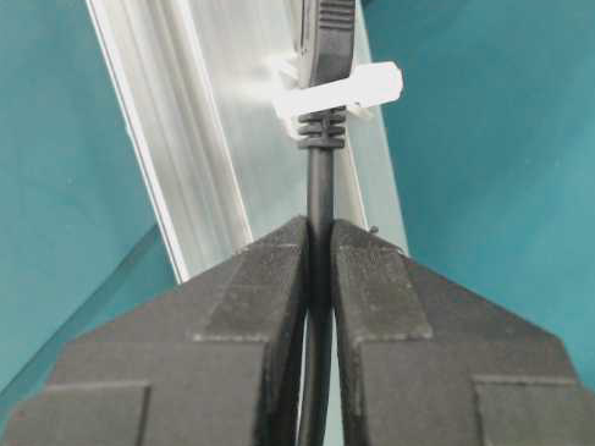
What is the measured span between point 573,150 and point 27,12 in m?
0.172

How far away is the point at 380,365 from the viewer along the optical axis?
81 millimetres

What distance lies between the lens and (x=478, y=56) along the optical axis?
0.239 metres

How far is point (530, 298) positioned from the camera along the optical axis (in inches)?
10.68

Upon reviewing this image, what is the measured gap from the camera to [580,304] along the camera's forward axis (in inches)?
10.99

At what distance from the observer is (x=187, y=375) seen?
0.259 ft

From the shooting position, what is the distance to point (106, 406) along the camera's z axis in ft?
0.242

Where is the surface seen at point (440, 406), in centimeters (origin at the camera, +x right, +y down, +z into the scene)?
(1.4, 1.7, 7.5)

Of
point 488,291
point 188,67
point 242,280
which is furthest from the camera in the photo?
point 488,291

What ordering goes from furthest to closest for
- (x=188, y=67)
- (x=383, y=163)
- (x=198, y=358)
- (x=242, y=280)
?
(x=383, y=163) > (x=188, y=67) > (x=242, y=280) > (x=198, y=358)

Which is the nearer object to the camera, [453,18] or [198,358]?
[198,358]

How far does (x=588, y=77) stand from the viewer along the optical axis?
9.95 inches

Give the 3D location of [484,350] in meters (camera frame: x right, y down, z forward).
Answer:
(0.020, 0.013, 0.083)

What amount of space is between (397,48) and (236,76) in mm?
61

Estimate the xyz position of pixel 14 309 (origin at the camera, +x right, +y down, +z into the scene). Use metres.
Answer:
(-0.076, 0.023, 0.215)

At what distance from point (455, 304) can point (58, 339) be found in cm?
15.1

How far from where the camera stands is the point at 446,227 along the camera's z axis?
25.2 cm

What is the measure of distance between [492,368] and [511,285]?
19.4 cm

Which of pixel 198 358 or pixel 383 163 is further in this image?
pixel 383 163

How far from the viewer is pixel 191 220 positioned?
19.7cm

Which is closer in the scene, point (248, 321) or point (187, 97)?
point (248, 321)

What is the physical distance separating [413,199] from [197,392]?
0.177m

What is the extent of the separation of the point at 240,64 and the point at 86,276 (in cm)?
7.4
